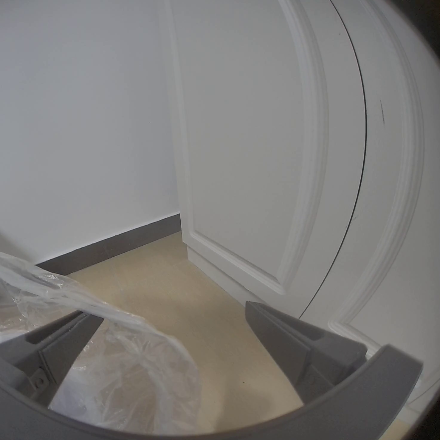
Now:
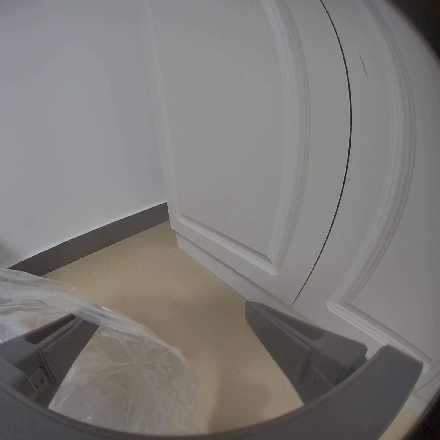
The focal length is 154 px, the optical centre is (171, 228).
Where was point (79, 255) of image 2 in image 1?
[91, 262]
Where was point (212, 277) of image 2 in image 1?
[220, 291]
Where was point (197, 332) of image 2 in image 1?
[205, 344]
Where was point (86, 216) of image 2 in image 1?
[100, 225]
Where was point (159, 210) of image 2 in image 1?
[172, 222]
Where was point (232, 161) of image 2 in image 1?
[248, 187]
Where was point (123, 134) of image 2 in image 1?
[139, 147]
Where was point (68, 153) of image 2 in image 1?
[84, 163]
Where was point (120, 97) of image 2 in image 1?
[137, 109]
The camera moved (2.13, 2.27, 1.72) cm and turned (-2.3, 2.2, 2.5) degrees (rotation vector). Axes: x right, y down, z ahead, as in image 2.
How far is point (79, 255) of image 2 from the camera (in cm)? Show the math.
In image 1: (91, 262)
Lens distortion: too large to triangulate
Estimated depth ≈ 56.4 cm
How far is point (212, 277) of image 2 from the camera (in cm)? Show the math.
In image 1: (220, 291)
Lens distortion: too large to triangulate
Estimated depth ≈ 42.1 cm
